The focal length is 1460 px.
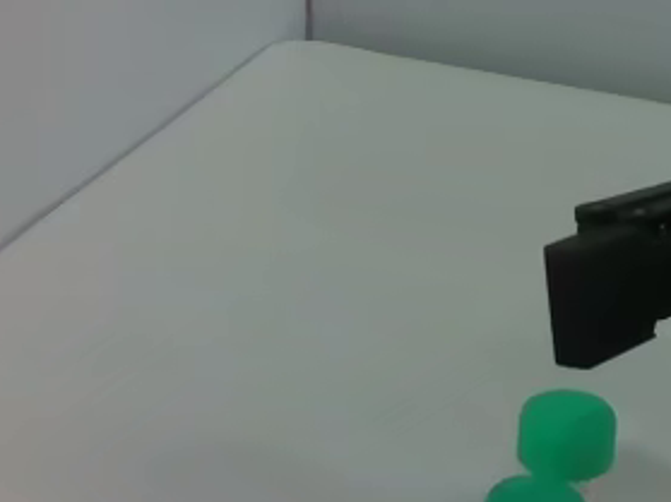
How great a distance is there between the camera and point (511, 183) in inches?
27.04

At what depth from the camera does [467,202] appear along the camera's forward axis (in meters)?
0.665

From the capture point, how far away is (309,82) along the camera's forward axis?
0.786 meters

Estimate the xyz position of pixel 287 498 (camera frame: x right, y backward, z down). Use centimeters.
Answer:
(-1.5, -46.4, 7.8)

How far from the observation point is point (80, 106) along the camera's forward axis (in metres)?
0.633

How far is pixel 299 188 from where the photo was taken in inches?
26.26

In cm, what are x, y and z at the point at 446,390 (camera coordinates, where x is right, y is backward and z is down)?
(4.0, -52.5, 5.0)

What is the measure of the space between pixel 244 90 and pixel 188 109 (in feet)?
0.135

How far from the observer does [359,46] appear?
0.856 meters

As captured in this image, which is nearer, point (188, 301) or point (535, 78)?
point (188, 301)

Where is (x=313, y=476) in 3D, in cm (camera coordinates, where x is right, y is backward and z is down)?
(-0.7, -47.5, 7.3)

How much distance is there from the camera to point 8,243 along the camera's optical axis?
1.982 ft

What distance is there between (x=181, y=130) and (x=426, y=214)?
13.6cm

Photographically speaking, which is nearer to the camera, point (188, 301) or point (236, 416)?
point (236, 416)

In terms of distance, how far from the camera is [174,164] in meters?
0.682

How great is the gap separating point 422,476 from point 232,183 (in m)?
0.229

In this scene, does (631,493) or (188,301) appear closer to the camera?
(631,493)

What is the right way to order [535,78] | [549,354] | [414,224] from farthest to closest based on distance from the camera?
1. [535,78]
2. [414,224]
3. [549,354]

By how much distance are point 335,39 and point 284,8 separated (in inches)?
1.69

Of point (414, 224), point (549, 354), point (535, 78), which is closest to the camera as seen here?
point (549, 354)

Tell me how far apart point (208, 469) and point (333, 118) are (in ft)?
0.995

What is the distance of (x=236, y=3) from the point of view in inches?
30.04

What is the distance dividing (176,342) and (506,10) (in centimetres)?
35.3
